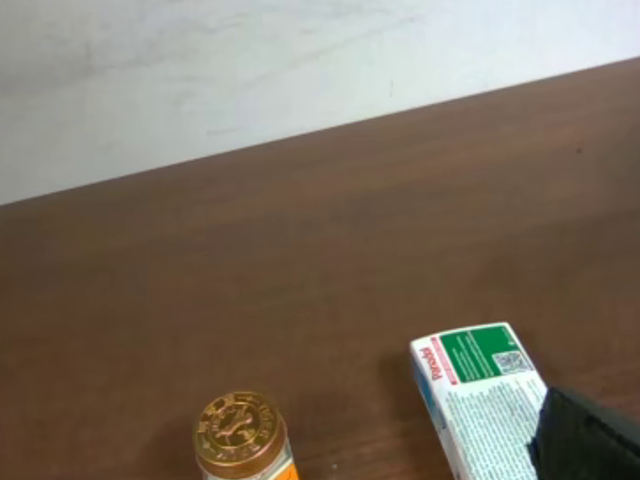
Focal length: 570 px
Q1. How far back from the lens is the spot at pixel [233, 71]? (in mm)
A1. The depth is 586 mm.

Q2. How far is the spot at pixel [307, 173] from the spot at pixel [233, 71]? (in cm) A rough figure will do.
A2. Around 14 cm, point to point.

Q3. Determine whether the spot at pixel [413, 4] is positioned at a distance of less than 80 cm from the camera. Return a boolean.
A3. True

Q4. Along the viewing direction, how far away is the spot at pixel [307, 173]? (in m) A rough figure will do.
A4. Approximately 0.55 m.

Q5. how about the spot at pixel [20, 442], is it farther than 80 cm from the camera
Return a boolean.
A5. False

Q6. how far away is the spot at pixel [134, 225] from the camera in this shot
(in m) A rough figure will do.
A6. 0.53 m.

